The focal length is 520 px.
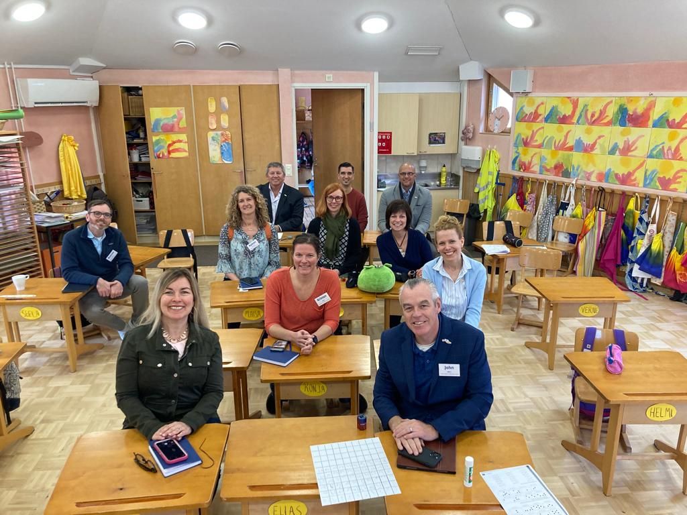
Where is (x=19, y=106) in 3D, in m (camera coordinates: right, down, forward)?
(-4.16, -1.95, 6.65)

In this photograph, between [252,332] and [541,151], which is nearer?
[252,332]

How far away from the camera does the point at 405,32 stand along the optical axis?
7.18m

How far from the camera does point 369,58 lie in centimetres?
785

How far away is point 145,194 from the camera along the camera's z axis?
8547 millimetres

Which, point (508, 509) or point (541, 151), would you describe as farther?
point (541, 151)

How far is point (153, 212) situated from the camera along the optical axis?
867 centimetres

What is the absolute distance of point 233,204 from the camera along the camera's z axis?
439 centimetres

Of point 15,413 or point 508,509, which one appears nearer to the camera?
point 508,509

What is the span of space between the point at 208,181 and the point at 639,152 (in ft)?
20.0

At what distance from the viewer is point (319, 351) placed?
10.1 ft

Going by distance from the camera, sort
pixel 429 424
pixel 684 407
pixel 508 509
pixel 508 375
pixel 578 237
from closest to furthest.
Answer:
pixel 508 509
pixel 429 424
pixel 684 407
pixel 508 375
pixel 578 237

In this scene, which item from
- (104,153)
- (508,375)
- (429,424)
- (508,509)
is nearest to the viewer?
(508,509)

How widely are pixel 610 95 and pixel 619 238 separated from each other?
1.76 metres

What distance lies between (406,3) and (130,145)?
4.81m

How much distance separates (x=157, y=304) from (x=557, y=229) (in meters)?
5.42

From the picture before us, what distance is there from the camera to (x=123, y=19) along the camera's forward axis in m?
6.60

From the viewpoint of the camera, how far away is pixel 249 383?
4.27 m

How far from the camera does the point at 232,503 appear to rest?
9.71 feet

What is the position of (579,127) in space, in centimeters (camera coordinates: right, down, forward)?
(310, -171, 679)

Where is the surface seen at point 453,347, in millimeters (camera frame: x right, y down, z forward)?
(511, 417, 2408)

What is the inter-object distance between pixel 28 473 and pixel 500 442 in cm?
289

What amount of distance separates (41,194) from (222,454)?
628 cm
